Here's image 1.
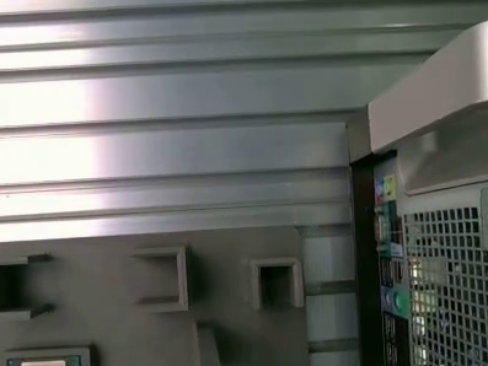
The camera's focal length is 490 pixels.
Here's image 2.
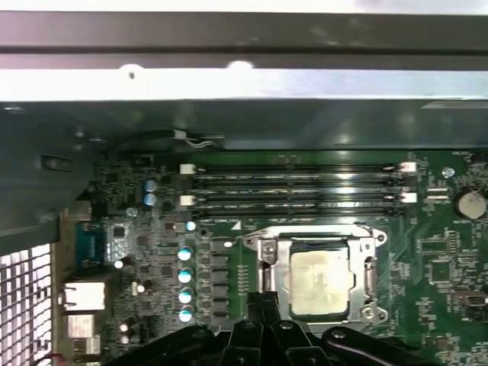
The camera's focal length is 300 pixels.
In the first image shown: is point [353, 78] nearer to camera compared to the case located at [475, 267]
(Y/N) N.
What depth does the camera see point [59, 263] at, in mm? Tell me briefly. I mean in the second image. The camera sees point [59, 263] at a depth of 179 mm.
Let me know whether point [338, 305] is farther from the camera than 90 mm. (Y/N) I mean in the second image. Y.
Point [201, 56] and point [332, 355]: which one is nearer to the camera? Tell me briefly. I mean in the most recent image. Depth-wise, of point [201, 56] and point [332, 355], the nearer is point [201, 56].
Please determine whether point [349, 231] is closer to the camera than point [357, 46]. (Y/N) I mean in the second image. N.
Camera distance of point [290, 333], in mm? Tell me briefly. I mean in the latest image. The estimated depth of point [290, 333] from the camera is 105 mm.
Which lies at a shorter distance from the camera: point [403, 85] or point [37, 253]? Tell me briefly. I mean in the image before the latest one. Of the two, point [403, 85] and point [37, 253], the one nearest the camera is point [403, 85].
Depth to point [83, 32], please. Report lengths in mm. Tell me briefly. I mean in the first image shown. Relative to the camera, point [83, 32] sits at a depth of 339 mm.
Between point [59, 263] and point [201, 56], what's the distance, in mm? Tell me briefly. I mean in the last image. Between point [59, 263] and point [201, 56], the distance is 170 mm.
